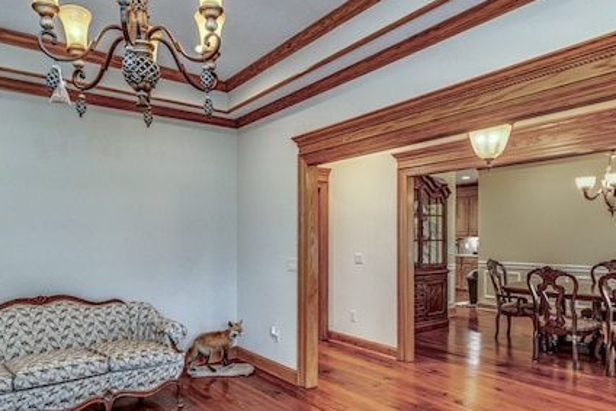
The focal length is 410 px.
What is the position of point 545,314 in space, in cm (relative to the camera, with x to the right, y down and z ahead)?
(279, 134, 526)

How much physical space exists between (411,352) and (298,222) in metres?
2.29

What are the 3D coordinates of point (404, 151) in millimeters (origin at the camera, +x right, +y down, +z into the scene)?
(1105, -613, 5205)

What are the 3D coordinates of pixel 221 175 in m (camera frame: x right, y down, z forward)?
(-1.05, -0.35, 4.83)

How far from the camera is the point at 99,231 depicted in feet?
12.6

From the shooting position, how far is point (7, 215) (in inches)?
131

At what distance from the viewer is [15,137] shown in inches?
135

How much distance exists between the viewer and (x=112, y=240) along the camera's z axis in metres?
3.92

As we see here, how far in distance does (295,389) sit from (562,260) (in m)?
6.34

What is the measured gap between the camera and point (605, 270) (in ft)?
23.7

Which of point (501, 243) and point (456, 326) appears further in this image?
point (501, 243)

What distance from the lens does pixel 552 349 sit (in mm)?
5640

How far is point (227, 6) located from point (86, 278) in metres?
2.74

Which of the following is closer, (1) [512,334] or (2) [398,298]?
(2) [398,298]

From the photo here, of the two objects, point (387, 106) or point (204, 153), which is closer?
point (387, 106)

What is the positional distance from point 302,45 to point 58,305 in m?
3.10

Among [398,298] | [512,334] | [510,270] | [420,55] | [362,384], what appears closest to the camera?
[420,55]

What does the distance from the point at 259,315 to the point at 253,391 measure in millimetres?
931

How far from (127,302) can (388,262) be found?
10.3 ft

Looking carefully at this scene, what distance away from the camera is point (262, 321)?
174 inches

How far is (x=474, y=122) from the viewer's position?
2.82 m

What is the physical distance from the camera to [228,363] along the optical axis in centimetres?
445

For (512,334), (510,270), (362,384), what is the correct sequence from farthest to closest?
(510,270) → (512,334) → (362,384)
